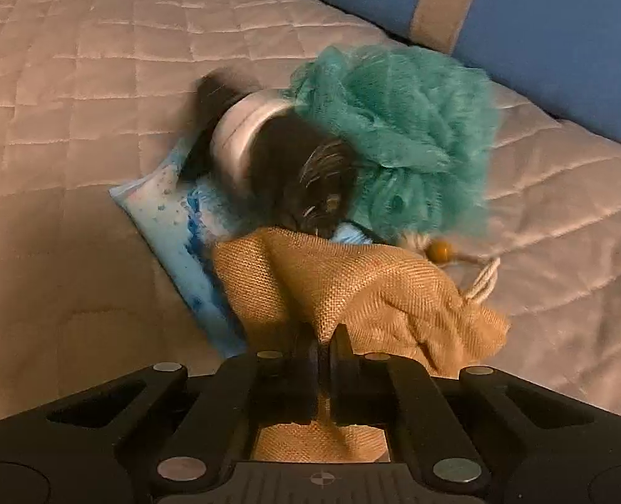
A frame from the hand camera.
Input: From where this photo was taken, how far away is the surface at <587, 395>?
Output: Approx. 19.1 centimetres
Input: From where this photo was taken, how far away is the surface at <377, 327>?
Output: Approx. 14.5 centimetres
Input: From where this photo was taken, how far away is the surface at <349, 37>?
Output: Approx. 37.1 centimetres
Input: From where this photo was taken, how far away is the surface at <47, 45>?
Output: Approx. 30.5 centimetres
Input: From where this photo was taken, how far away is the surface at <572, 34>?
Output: Approx. 29.6 centimetres
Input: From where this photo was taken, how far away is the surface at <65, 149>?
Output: Approx. 24.5 centimetres
